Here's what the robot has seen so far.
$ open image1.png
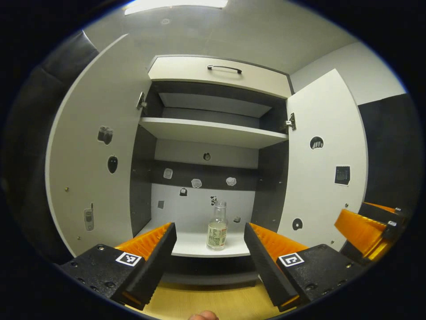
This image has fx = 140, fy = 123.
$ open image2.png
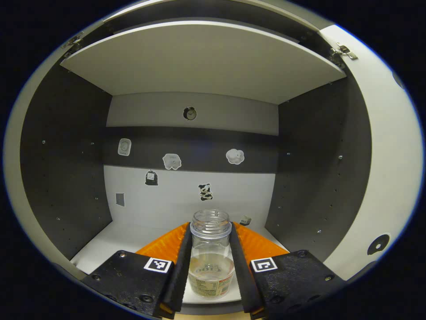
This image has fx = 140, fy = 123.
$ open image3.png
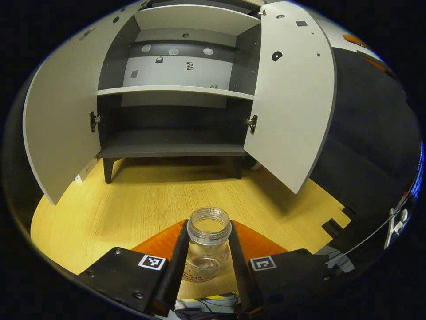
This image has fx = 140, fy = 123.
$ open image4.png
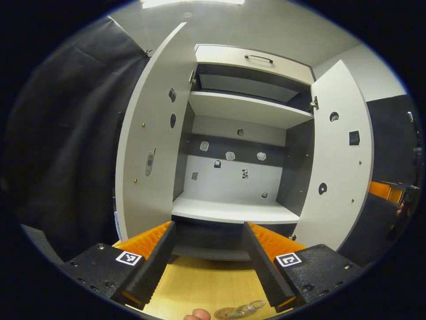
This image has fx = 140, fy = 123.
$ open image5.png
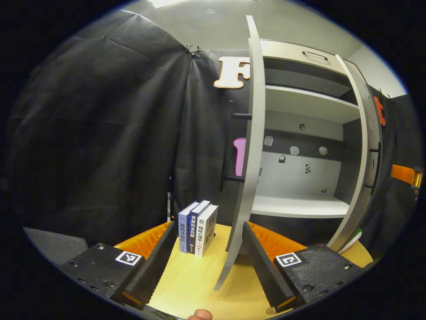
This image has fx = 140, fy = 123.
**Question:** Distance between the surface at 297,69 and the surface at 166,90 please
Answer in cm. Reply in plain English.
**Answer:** The distance of the surface at 297,69 from the surface at 166,90 is about 60.9 cm.

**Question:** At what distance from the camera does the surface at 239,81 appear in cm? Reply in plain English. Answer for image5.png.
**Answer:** From where the picture was taken, the surface at 239,81 is about 67.0 cm away.

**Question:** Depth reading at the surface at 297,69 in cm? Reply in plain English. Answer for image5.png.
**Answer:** The range from the camera to the surface at 297,69 is 36.7 cm.

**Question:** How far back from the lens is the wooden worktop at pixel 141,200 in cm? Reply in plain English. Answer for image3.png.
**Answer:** The wooden worktop at pixel 141,200 lies at roughly 33.1 cm from the camera.

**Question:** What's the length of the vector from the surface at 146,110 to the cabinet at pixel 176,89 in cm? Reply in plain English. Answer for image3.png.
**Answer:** Between the surface at 146,110 and the cabinet at pixel 176,89, the distance is 29.5 cm.

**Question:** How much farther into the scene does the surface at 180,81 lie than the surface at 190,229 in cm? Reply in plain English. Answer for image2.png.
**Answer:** Seen from the camera, the surface at 180,81 lies further off than the surface at 190,229 by about 13.5 cm.

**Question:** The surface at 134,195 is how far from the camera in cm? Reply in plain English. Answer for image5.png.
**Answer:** Relative to the camera, the surface at 134,195 sits at a depth of 51.6 cm.

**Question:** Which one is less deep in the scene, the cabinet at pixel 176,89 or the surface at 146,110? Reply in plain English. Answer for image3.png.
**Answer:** Measured from the camera, the closer of the cabinet at pixel 176,89 and the surface at 146,110 is the cabinet at pixel 176,89.

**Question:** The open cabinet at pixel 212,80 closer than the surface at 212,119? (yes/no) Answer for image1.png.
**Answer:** yes

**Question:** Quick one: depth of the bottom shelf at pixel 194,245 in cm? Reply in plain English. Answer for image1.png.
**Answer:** Relative to the camera, the bottom shelf at pixel 194,245 sits at a depth of 39.1 cm.

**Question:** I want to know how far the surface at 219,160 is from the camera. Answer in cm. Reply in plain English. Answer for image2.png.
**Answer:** The surface at 219,160 is at a depth of 32.8 cm.

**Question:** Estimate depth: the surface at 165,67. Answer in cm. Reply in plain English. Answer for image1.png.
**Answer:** The surface at 165,67 has a depth from the camera of 35.1 cm.

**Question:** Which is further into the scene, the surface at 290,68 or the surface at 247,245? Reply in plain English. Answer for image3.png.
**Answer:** Checking the surface at 290,68 against the surface at 247,245, the farther from the camera turns out to be the surface at 290,68.

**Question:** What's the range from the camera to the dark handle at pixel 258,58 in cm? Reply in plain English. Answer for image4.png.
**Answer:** The range from the camera to the dark handle at pixel 258,58 is 38.9 cm.

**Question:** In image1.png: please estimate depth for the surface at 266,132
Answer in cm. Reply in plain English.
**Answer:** The depth at the surface at 266,132 is 39.9 cm.

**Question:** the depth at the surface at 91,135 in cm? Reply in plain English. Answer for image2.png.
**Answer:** The camera sees the surface at 91,135 at a depth of 23.5 cm.

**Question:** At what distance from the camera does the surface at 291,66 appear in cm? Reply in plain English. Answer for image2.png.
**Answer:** From where the picture was taken, the surface at 291,66 is about 15.1 cm away.

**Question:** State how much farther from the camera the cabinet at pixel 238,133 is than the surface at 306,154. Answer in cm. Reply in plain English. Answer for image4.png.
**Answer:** The depth offset of the cabinet at pixel 238,133 relative to the surface at 306,154 is 20.9 cm.

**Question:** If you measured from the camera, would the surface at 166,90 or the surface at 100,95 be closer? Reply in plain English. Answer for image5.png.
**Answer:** Of the surface at 166,90 and the surface at 100,95, the camera is closer to the surface at 100,95.

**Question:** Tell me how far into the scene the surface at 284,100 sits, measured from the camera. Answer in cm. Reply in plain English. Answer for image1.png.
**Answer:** The surface at 284,100 appears at a camera distance of 41.5 cm.

